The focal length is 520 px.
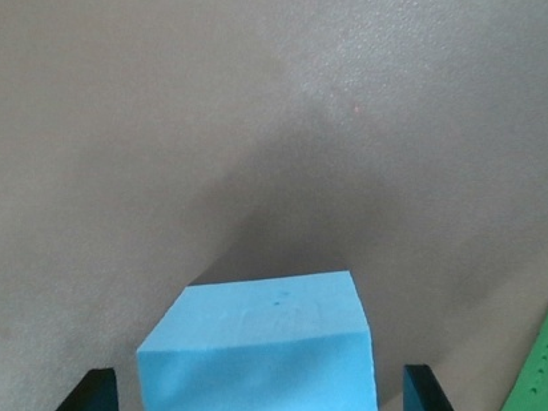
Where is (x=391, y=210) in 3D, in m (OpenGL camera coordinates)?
(0.043, -0.002, -0.185)

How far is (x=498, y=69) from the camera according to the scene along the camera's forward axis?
176mm

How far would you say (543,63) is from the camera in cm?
17.5

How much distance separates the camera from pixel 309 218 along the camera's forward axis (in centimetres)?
18.7

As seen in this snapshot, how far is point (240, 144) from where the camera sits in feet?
0.605

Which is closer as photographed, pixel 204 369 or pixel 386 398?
pixel 204 369

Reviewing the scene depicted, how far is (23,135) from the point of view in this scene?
188mm

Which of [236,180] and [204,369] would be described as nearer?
[204,369]

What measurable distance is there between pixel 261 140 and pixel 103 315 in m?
0.088

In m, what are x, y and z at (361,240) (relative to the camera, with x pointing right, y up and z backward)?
(0.032, -0.013, -0.187)

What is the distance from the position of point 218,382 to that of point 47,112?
0.380 ft

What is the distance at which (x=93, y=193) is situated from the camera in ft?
0.622

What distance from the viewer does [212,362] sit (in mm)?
135

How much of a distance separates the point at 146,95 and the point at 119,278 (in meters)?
0.068

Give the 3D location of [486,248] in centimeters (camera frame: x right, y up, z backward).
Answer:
(7.7, -1.6, -18.5)

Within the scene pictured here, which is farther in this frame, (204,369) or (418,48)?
(418,48)

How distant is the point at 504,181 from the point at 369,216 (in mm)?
50

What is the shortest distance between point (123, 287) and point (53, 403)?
0.054 meters

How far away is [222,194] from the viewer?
0.187 m

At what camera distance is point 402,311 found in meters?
0.190

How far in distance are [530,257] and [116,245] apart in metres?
0.152
